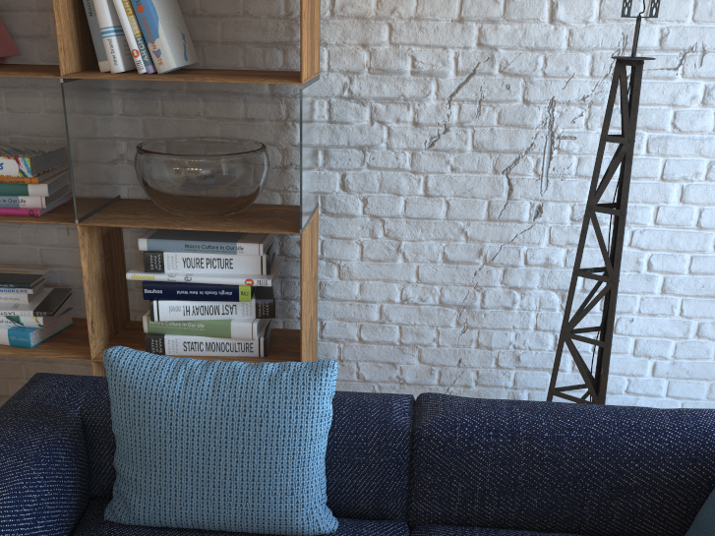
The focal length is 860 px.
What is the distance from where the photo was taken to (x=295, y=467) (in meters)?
1.84

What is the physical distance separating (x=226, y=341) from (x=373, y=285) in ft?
1.83

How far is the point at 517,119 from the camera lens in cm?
273

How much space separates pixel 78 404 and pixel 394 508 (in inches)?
31.8

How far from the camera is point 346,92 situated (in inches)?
108

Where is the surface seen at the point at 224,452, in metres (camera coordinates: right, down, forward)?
(-0.29, 0.40, 1.82)

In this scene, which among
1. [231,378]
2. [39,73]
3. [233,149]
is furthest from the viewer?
[233,149]

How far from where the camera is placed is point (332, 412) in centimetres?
201

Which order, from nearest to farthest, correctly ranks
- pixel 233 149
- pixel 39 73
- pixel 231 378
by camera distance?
pixel 231 378 < pixel 39 73 < pixel 233 149

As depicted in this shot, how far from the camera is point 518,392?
9.78 feet

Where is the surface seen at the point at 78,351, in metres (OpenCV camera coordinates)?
(-0.88, 0.26, 2.67)

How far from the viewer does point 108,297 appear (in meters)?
2.74

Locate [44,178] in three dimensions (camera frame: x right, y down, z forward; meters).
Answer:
(-0.94, -0.27, 2.62)

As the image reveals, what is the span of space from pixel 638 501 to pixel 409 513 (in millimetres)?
530

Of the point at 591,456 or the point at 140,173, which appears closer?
the point at 591,456

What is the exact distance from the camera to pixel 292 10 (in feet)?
8.86

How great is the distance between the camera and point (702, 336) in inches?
113

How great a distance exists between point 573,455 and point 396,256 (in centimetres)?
113

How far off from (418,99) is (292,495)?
4.57 feet

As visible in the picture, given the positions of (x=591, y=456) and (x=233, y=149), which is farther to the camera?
(x=233, y=149)

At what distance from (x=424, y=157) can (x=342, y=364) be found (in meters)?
0.76

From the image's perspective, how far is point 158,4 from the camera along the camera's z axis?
245cm
